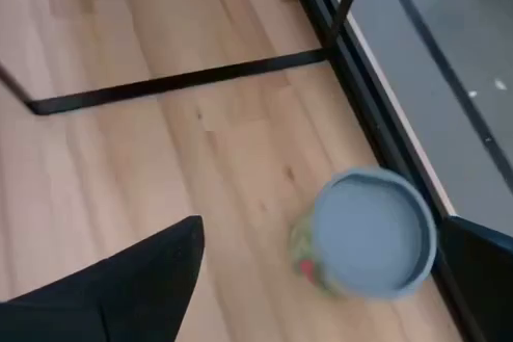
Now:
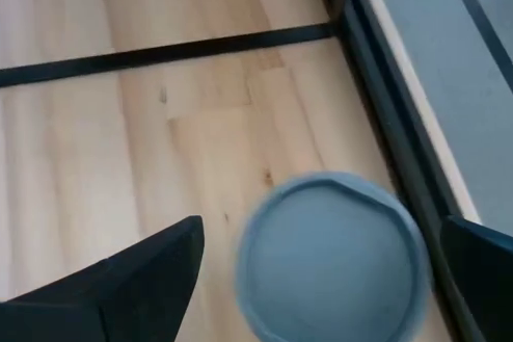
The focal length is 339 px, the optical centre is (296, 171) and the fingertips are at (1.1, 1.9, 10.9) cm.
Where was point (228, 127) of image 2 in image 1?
[255, 136]
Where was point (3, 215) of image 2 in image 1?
[82, 217]
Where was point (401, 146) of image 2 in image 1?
[388, 144]
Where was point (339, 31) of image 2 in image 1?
[330, 55]
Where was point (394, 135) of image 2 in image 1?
[383, 136]
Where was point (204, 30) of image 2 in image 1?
[222, 57]
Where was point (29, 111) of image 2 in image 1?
[88, 131]
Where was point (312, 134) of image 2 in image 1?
[319, 138]
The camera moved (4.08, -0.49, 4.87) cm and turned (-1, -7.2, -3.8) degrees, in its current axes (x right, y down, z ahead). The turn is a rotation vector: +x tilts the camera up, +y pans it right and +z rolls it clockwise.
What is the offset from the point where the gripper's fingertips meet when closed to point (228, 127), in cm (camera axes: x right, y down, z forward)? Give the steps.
Same point in image 1: (255, 136)
Lens distortion: small
Without the rotation = (255, 136) rotated by (1, 7.2, 3.8) degrees = (300, 129)
Disparity in x = 300 - 228 = 72 px
Pixels from centre = 300 - 296 = 4 px
Depth = (focal length * move right - pixels from centre * move ahead) / disparity = (339 * 4.08 - 4 * 4.87) / 72 = (1383.12 - 19.48) / 72 = 1363.64 / 72 = 18.9 cm
Right of the camera = (x - centre x) * depth / focal length = (228 - 296) * 18.9 / 339 = -3.8 cm
Down from the camera = (y - centre y) * depth / focal length = (127 - 171) * 18.9 / 339 = -2.5 cm
From the fingertips = (right, down, depth) - fingertips = (-3.8, -2.5, 18.9) - (1.1, 1.9, 10.9) = (-4.9, -4.4, 8.0) cm
Between the fingers? no
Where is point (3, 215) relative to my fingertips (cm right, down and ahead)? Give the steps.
Same point in image 1: (82, 217)
Lens distortion: small
Without the rotation = (82, 217) rotated by (1, 7.2, 3.8) degrees = (136, 196)
Disparity in x = 136 - 3 = 133 px
Pixels from centre = 136 - 296 = -160 px
Depth = (focal length * move right - pixels from centre * move ahead) / disparity = (339 * 4.08 - (-160) * 4.87) / 133 = (1383.12 - (-779.2)) / 133 = 2162.32 / 133 = 16.3 cm
Right of the camera: about -14.3 cm
Down from the camera: about 2.2 cm
From the fingertips = (right, down, depth) - fingertips = (-14.3, 2.2, 16.3) - (1.1, 1.9, 10.9) = (-15.4, 0.3, 5.4) cm
Between the fingers? no
